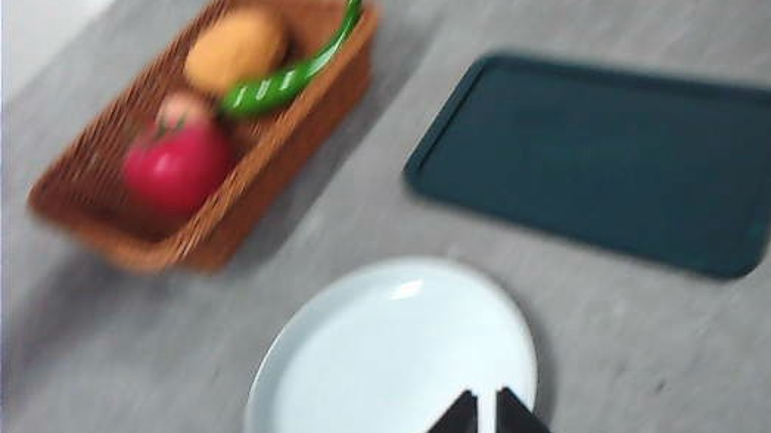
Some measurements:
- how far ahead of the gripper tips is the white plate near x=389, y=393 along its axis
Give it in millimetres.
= 256
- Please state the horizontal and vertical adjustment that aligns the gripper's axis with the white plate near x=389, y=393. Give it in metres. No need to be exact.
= 0.06 left, then 0.17 down
